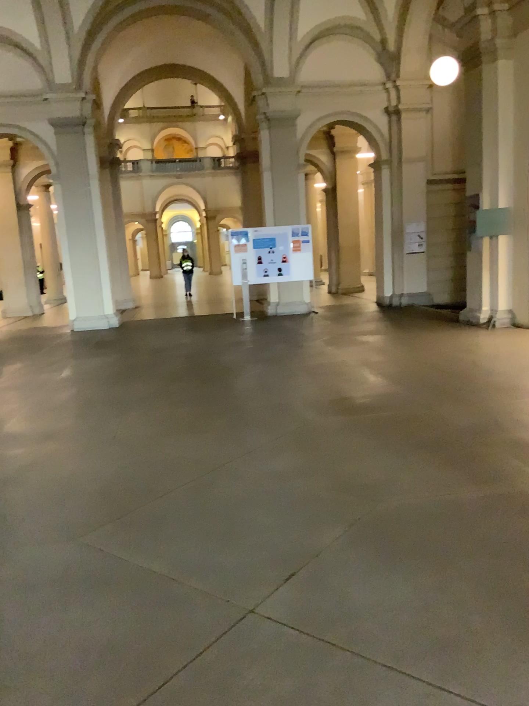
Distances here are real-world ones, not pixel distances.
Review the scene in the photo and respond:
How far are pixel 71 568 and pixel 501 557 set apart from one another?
1939 mm

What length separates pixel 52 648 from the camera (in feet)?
7.05

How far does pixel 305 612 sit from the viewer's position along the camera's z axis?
7.45 feet

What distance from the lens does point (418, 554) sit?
8.66 feet

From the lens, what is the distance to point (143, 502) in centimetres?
338

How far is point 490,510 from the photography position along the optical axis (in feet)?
9.92

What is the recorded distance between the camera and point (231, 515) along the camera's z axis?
315 cm

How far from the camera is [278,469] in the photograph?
12.4ft

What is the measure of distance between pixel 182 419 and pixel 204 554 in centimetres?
218

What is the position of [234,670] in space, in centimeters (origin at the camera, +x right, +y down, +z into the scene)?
(-10, 110, 198)

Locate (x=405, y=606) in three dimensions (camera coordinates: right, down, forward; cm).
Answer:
(55, 101, 226)

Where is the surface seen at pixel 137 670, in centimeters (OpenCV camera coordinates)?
(-43, 111, 200)

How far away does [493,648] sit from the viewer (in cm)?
202

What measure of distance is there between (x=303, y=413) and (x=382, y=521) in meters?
1.94

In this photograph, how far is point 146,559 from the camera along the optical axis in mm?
2732

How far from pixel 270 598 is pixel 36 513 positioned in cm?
163
